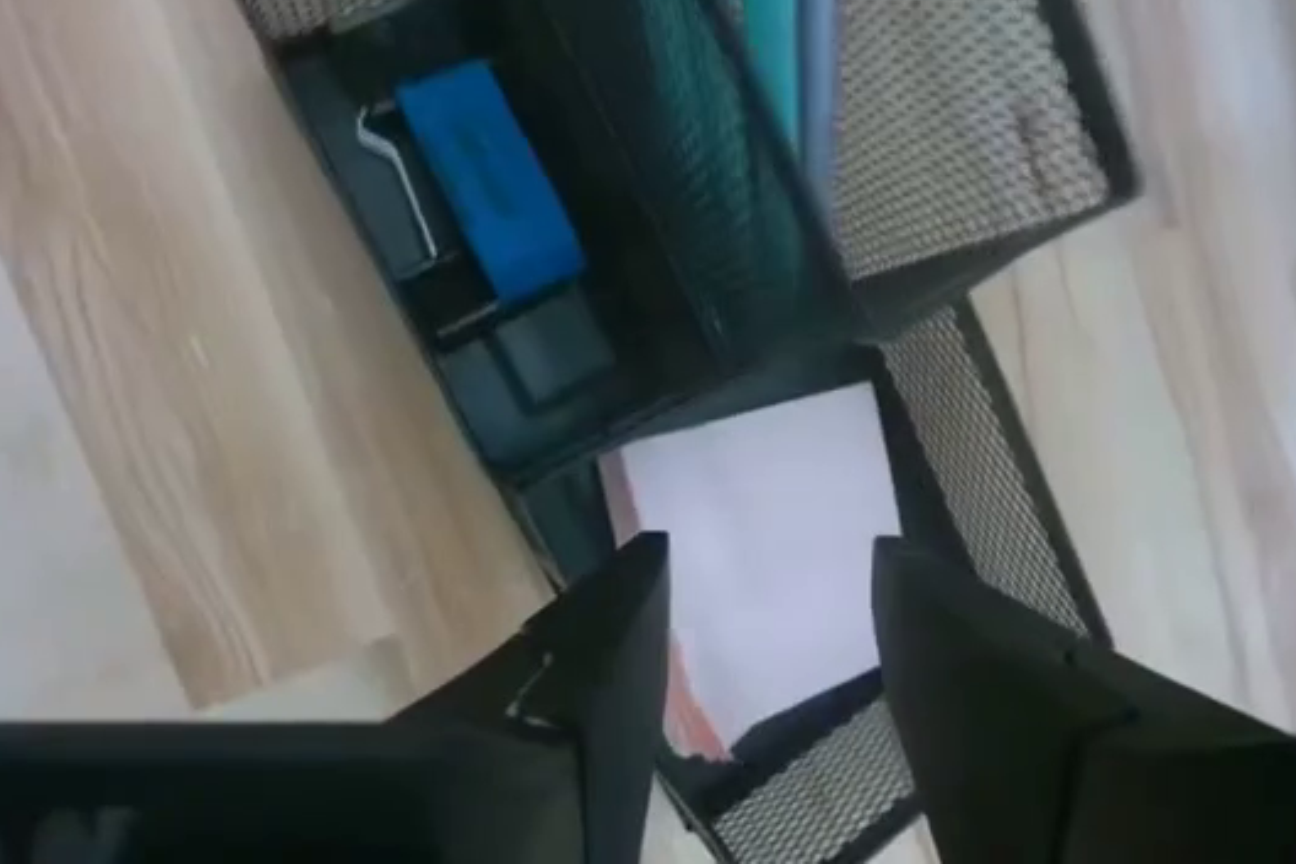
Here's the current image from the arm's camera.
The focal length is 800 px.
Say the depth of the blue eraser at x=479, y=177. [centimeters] 16.7 cm.
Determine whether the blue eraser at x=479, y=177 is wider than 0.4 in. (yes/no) Yes.
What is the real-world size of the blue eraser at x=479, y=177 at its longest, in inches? 2.0 in.
